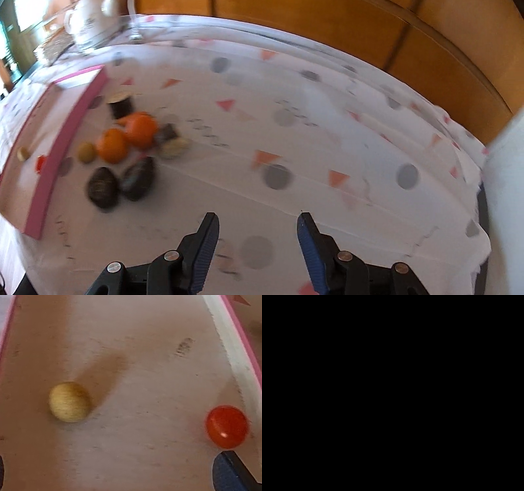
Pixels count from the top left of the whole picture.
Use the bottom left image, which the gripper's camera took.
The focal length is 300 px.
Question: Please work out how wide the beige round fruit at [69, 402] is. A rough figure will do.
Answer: Probably around 3 cm.

